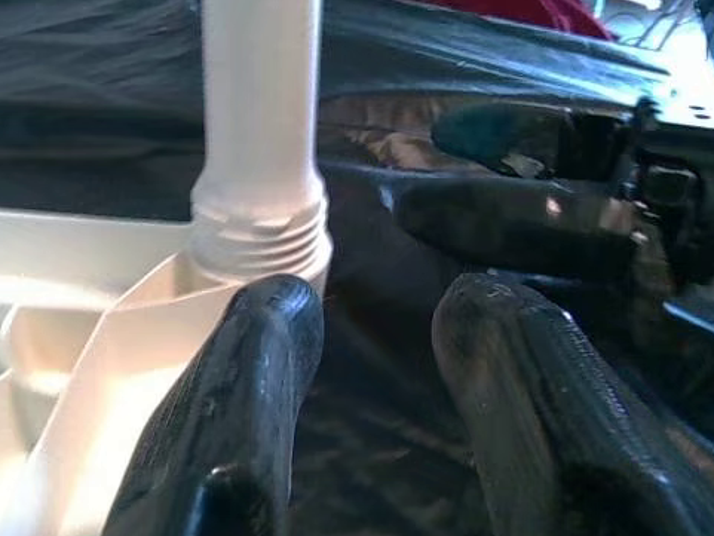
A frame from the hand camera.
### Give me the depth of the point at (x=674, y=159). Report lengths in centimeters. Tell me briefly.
The point at (x=674, y=159) appears at a camera distance of 19.9 centimeters.

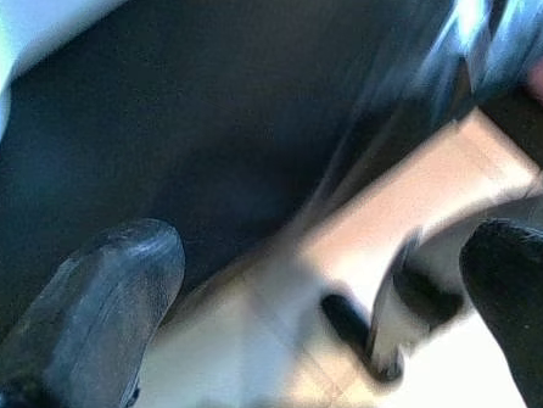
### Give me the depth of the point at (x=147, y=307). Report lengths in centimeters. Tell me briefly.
The point at (x=147, y=307) appears at a camera distance of 8.6 centimeters.

